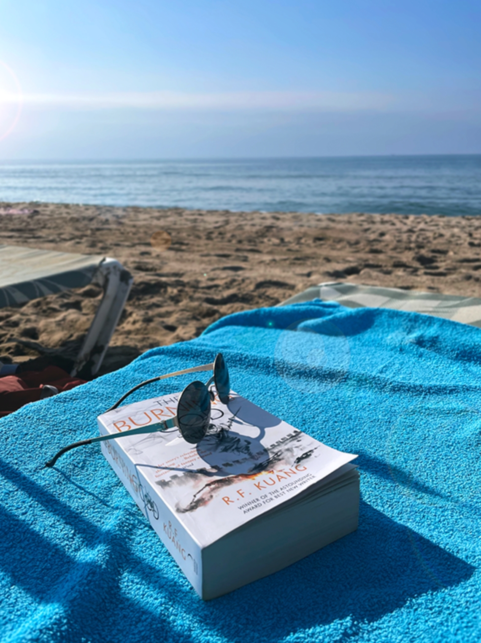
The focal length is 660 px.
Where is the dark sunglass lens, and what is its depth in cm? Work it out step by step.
Position in the image: (194, 412)
Edges: (191, 444), (196, 381)
Size in the image = √((196 - 191)² + (444 - 381)²) = 63 px
Actual size ≈ 4.4 cm
Distance = focal length × actual size / size in the image = 660 × 4.4 / 63 = 46.1 cm
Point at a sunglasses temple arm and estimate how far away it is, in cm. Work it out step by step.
Position in the image: (114, 436)
Edges: (45, 463), (176, 420)
Size in the image = √((176 - 45)² + (463 - 420)²) = 138 px
Actual size ≈ 9.8 cm
Distance = focal length × actual size / size in the image = 660 × 9.8 / 138 = 46.9 cm
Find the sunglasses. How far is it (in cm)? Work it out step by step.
Position in the image: (185, 408)
Edges: (46, 466), (229, 384)
Size in the image = √((229 - 46)² + (466 - 384)²) = 201 px
Actual size ≈ 14.3 cm
Distance = focal length × actual size / size in the image = 660 × 14.3 / 201 = 47.0 cm
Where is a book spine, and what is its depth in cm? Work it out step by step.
Position in the image: (156, 512)
Edges: (98, 421), (201, 596)
Size in the image = √((201 - 98)² + (596 - 421)²) = 203 px
Actual size ≈ 13.2 cm
Distance = focal length × actual size / size in the image = 660 × 13.2 / 203 = 42.9 cm
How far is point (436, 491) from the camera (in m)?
0.504
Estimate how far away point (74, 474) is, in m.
0.517
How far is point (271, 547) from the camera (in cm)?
41.3
